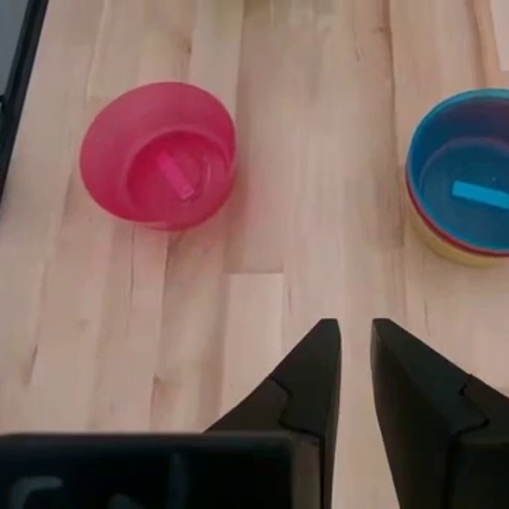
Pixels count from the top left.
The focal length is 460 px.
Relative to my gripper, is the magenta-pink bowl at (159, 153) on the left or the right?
left

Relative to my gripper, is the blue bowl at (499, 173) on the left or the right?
right

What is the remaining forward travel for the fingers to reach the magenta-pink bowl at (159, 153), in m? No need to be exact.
0.29m

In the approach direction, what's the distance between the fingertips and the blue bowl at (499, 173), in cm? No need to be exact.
25cm

